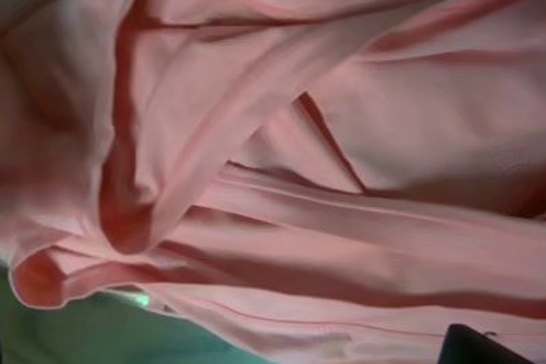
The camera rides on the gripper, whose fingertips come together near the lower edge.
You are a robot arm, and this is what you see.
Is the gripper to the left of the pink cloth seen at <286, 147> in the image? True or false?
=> True
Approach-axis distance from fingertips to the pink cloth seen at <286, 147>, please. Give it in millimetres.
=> 117 millimetres
